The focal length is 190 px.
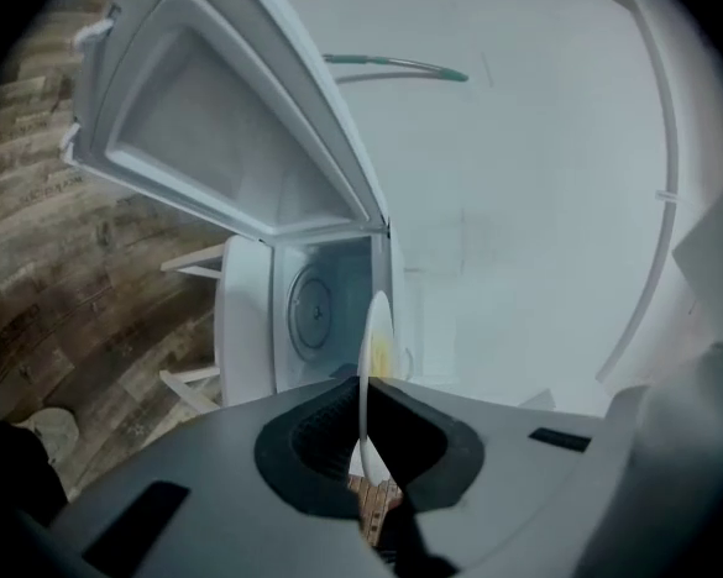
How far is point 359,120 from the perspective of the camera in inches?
18.55

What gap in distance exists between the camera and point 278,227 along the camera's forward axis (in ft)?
0.974

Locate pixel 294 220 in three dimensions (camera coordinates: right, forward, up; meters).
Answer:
(-0.105, 0.274, 0.108)

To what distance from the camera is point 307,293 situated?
0.431m

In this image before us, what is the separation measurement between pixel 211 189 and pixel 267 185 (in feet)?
0.241

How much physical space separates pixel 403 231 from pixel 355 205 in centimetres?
43.0

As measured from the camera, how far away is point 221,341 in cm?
26.5

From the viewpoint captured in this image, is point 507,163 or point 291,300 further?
point 507,163

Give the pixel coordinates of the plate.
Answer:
(370, 345)

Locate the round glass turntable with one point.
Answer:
(312, 308)

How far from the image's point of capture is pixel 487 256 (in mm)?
590

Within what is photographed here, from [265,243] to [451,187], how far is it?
1.840ft

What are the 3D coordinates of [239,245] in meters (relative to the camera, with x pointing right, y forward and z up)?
(-0.222, 0.299, 0.080)

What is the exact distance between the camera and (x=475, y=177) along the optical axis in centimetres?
48.3

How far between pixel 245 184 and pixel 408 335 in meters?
0.545

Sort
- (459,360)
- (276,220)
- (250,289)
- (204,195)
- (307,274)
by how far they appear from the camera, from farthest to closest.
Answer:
1. (459,360)
2. (307,274)
3. (250,289)
4. (276,220)
5. (204,195)

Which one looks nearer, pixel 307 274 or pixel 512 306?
pixel 307 274

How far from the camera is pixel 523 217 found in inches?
19.57

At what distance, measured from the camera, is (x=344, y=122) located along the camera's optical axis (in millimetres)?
110
